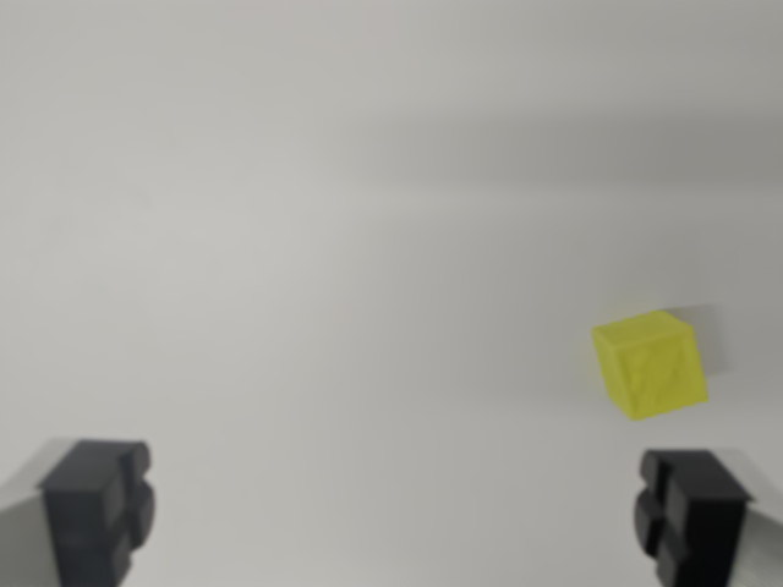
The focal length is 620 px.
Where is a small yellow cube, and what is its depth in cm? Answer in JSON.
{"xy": [652, 363], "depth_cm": 42.2}
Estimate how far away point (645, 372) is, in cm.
42.3
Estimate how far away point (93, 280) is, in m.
0.47
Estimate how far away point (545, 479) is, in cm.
49.3
